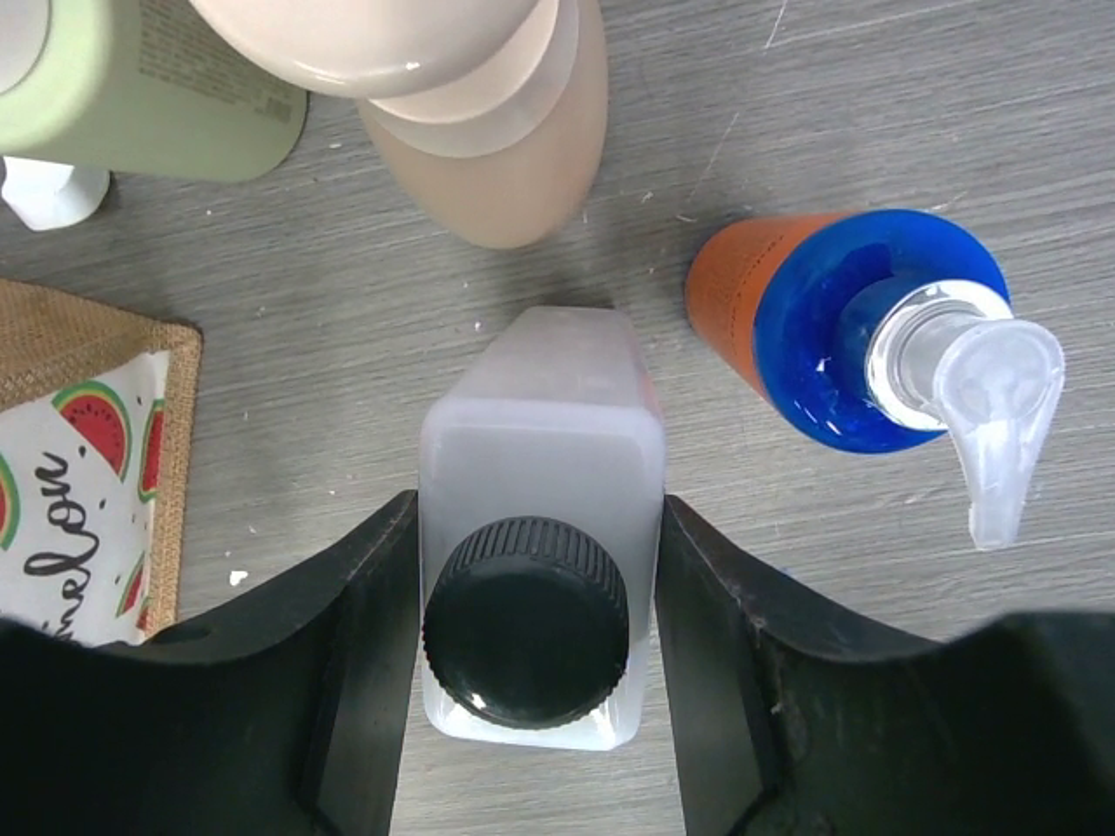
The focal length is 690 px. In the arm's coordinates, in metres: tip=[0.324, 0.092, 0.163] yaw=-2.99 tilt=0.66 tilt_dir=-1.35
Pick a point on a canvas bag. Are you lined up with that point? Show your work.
Canvas bag: at (98, 378)
Spot straight below the gripper: (538, 507)
Offset right in the picture ≈ -0.171 m
Offset up in the picture ≈ 0.013 m
Picture right, in the arm's axes = (cos(yaw), sin(yaw)) = (cos(-2.99), sin(-2.99)) = (-0.989, -0.151)
Picture up, in the arm's axes = (-sin(yaw), cos(yaw)) = (0.151, -0.989)
Move = offset right * picture right + offset up * picture up = -0.171 * (-0.989, -0.151) + 0.013 * (0.151, -0.989) = (0.171, 0.013) m
New position = tip + move = (0.324, 0.092) + (0.171, 0.013) = (0.495, 0.105) m
Distance to move = sqrt(0.171^2 + 0.013^2) = 0.171 m
Lined up (within 0.02 m)? 0.171 >= 0.02, so no
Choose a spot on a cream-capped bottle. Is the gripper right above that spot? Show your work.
Cream-capped bottle: at (481, 94)
Spot straight below the gripper: (538, 507)
Offset right in the picture ≈ -0.007 m
Offset up in the picture ≈ 0.079 m
Picture right, in the arm's axes = (cos(yaw), sin(yaw)) = (cos(-2.99), sin(-2.99)) = (-0.989, -0.151)
Picture up, in the arm's axes = (-sin(yaw), cos(yaw)) = (0.151, -0.989)
Move = offset right * picture right + offset up * picture up = -0.007 * (-0.989, -0.151) + 0.079 * (0.151, -0.989) = (0.019, -0.077) m
New position = tip + move = (0.324, 0.092) + (0.019, -0.077) = (0.343, 0.015) m
Distance to move = sqrt(0.019^2 + (-0.077)^2) = 0.079 m
Lined up (within 0.02 m)? 0.079 >= 0.02, so no
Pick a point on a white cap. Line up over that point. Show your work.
White cap: at (53, 195)
Spot straight below the gripper: (538, 507)
Offset right in the picture ≈ -0.194 m
Offset up in the picture ≈ 0.080 m
Picture right, in the arm's axes = (cos(yaw), sin(yaw)) = (cos(-2.99), sin(-2.99)) = (-0.989, -0.151)
Picture up, in the arm's axes = (-sin(yaw), cos(yaw)) = (0.151, -0.989)
Move = offset right * picture right + offset up * picture up = -0.194 * (-0.989, -0.151) + 0.080 * (0.151, -0.989) = (0.204, -0.050) m
New position = tip + move = (0.324, 0.092) + (0.204, -0.050) = (0.528, 0.042) m
Distance to move = sqrt(0.204^2 + (-0.050)^2) = 0.210 m
Lined up already (within 0.02 m)? 0.210 >= 0.02, so no
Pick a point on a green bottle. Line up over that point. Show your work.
Green bottle: at (122, 86)
Spot straight below the gripper: (538, 507)
Offset right in the picture ≈ -0.105 m
Offset up in the picture ≈ 0.096 m
Picture right, in the arm's axes = (cos(yaw), sin(yaw)) = (cos(-2.99), sin(-2.99)) = (-0.989, -0.151)
Picture up, in the arm's axes = (-sin(yaw), cos(yaw)) = (0.151, -0.989)
Move = offset right * picture right + offset up * picture up = -0.105 * (-0.989, -0.151) + 0.096 * (0.151, -0.989) = (0.118, -0.079) m
New position = tip + move = (0.324, 0.092) + (0.118, -0.079) = (0.442, 0.013) m
Distance to move = sqrt(0.118^2 + (-0.079)^2) = 0.142 m
Lined up already (within 0.02 m)? 0.142 >= 0.02, so no
